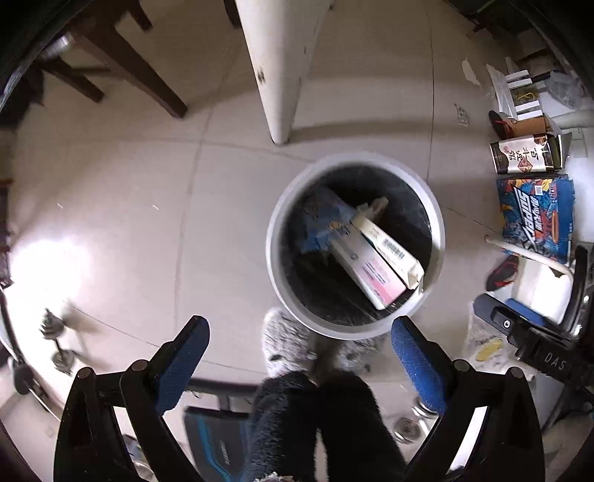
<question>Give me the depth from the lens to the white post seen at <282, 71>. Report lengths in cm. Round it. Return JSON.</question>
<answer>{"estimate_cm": 16}</answer>
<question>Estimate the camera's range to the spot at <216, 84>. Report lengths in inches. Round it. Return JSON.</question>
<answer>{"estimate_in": 17}</answer>
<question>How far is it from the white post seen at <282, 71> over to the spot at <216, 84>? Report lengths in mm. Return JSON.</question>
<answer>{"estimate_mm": 422}</answer>
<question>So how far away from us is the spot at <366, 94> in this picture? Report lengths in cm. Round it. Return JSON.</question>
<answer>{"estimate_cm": 47}</answer>
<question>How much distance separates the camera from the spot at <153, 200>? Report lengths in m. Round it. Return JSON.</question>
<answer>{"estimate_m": 0.48}</answer>
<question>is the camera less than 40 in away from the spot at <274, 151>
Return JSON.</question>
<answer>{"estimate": true}</answer>
